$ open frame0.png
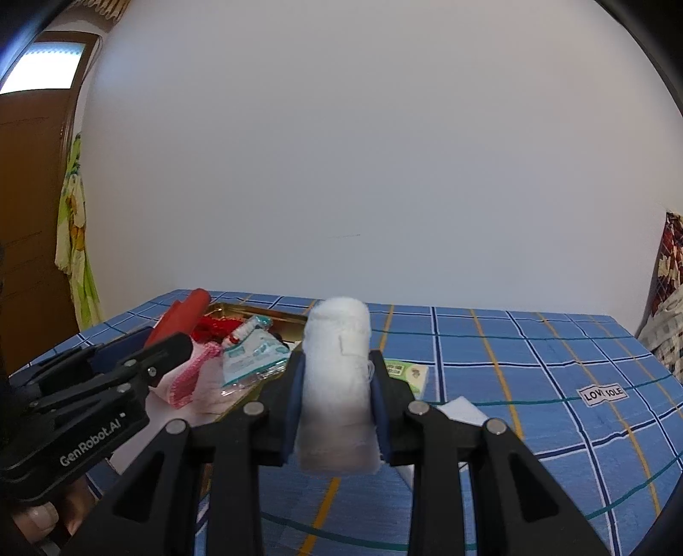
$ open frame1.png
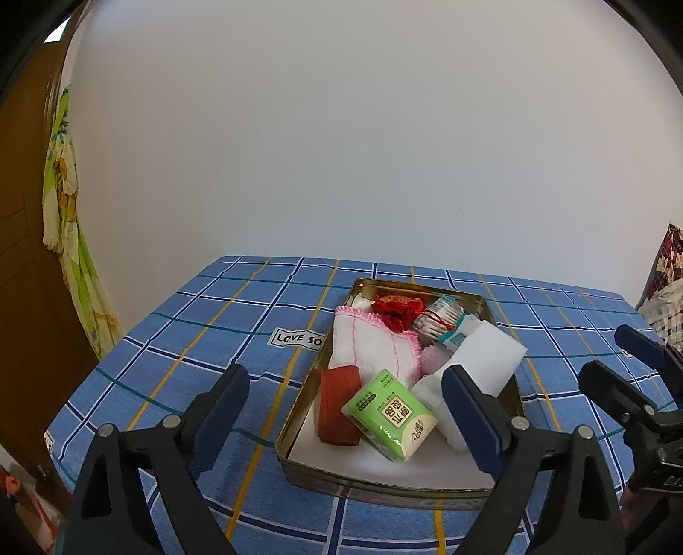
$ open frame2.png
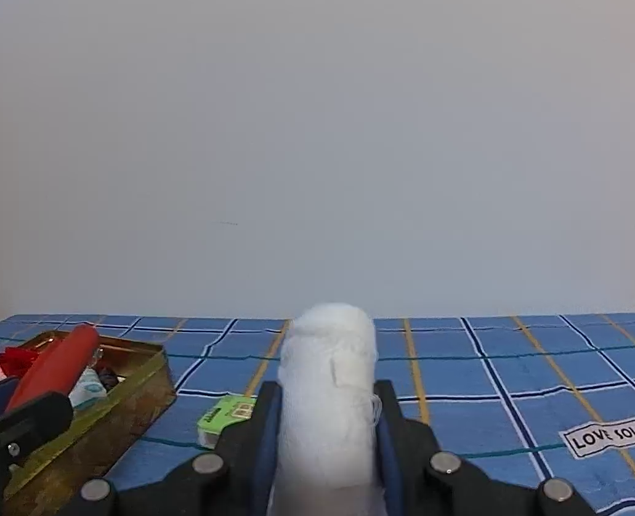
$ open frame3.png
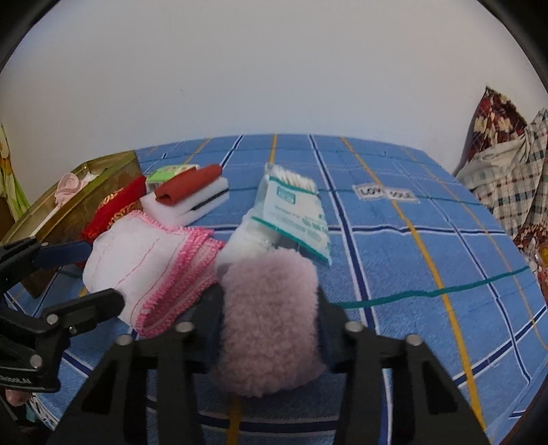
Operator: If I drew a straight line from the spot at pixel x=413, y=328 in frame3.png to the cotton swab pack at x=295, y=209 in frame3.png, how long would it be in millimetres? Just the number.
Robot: 130
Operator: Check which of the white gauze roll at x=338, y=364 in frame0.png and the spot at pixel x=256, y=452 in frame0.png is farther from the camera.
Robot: white gauze roll at x=338, y=364 in frame0.png
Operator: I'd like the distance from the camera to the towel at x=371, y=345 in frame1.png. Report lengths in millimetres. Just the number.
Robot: 244
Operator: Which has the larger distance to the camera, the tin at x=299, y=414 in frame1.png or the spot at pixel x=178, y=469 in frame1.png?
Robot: tin at x=299, y=414 in frame1.png
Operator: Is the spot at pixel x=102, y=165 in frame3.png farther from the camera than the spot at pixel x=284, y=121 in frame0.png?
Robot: no
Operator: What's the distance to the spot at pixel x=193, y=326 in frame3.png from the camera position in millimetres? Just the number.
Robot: 72
